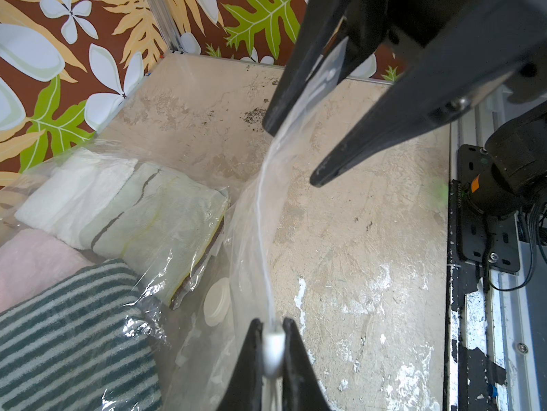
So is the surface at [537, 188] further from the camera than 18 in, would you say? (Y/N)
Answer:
N
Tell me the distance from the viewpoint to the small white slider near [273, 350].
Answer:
0.078 m
